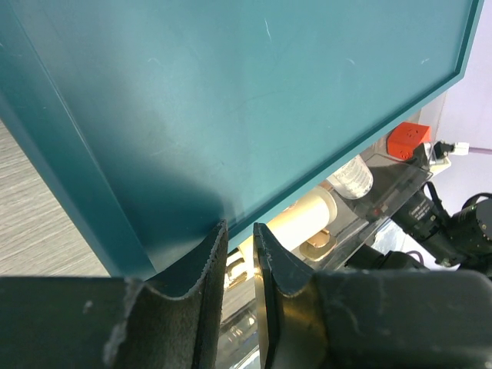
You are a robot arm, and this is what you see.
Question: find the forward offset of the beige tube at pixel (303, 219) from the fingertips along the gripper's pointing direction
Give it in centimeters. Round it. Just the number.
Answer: 7

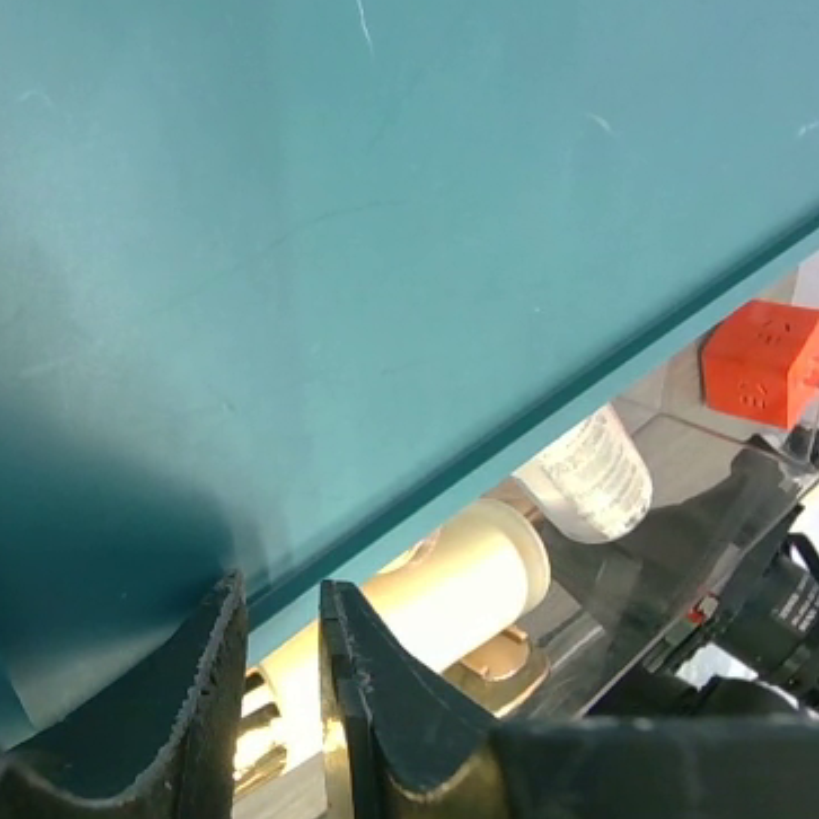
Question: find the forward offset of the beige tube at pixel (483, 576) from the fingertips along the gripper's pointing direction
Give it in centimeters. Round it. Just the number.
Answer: 7

